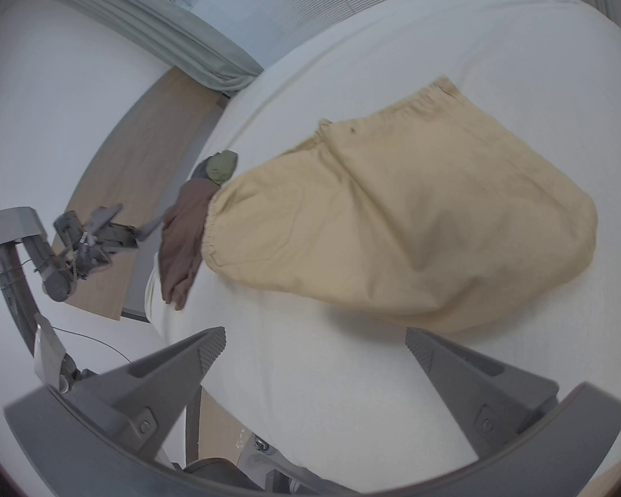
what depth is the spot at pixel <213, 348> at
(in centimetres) I'd say 8.3 centimetres.
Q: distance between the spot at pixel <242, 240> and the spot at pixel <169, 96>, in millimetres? 1228 millimetres or so.
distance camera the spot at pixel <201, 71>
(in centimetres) About 80.7 centimetres.
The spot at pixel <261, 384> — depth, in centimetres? 21.2 centimetres.
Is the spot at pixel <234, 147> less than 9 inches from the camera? no
